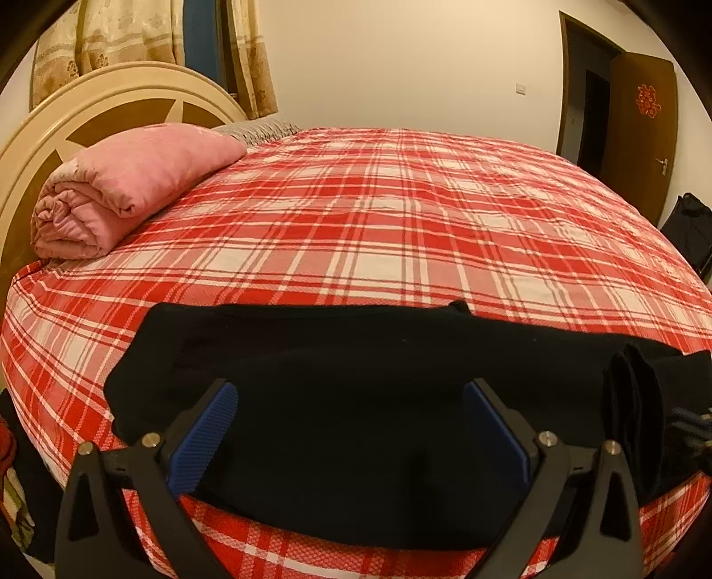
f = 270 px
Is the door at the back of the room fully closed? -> No, it's open.
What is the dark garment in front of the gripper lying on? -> The plaid bed cover
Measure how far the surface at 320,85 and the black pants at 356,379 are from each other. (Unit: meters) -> 1.894
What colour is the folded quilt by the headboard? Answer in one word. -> Pink
